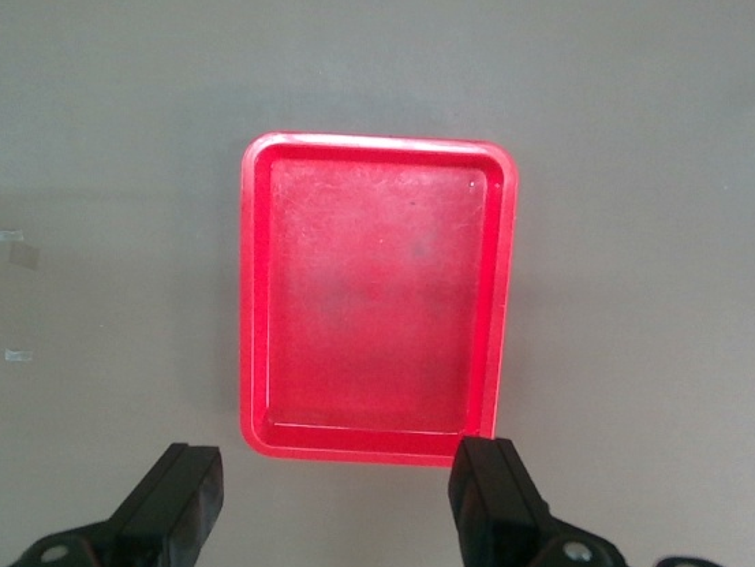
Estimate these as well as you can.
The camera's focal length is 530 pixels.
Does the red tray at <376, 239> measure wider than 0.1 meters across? Yep
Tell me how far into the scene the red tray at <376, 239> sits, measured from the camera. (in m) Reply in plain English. The image puts the red tray at <376, 239> at a depth of 0.541 meters.
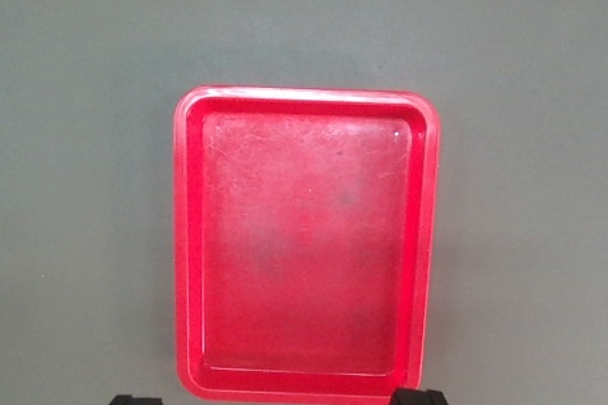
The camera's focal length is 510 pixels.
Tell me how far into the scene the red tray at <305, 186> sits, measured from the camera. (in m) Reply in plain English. The image puts the red tray at <305, 186> at a depth of 0.539 meters.
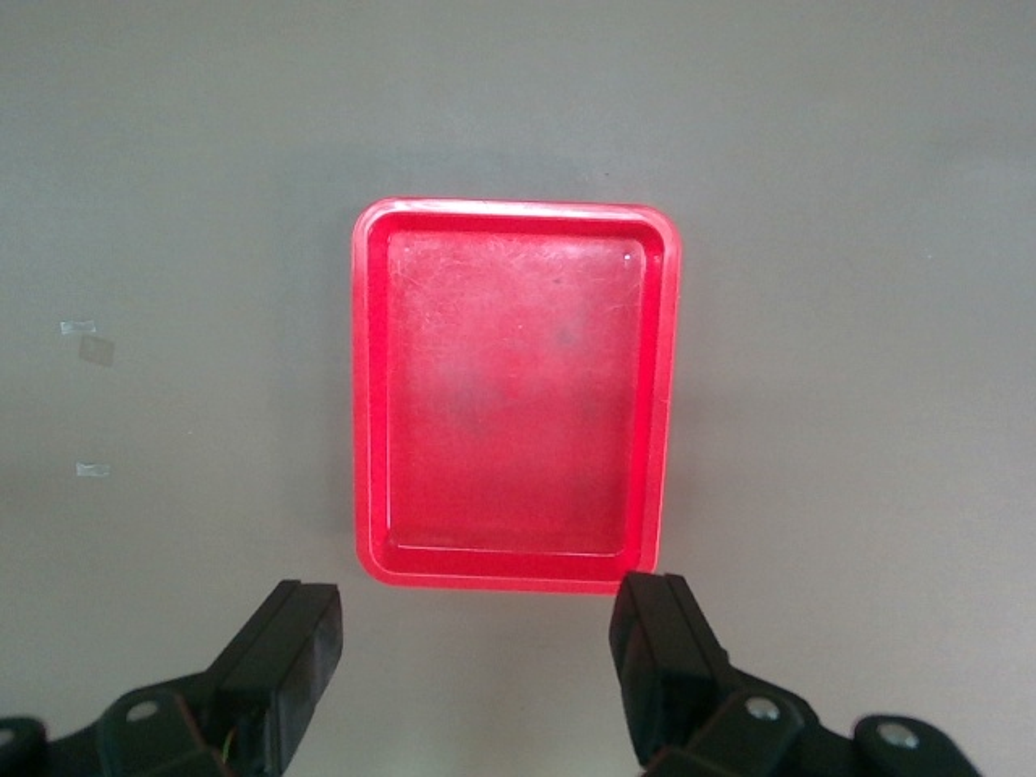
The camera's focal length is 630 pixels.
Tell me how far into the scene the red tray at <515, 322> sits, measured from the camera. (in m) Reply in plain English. The image puts the red tray at <515, 322> at a depth of 0.539 meters.
